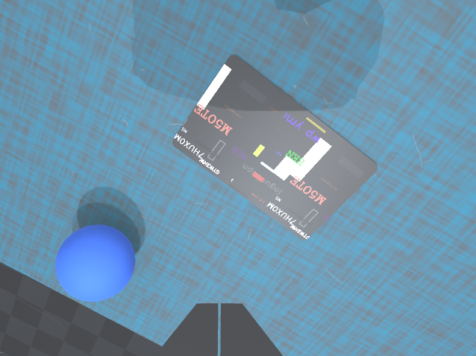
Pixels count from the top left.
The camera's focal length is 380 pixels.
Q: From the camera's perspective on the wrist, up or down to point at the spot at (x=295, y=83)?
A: up
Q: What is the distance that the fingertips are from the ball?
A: approx. 110 millimetres
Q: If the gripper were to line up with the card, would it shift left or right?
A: right
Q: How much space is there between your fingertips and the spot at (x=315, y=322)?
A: approx. 146 millimetres
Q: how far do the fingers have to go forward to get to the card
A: approx. 100 millimetres
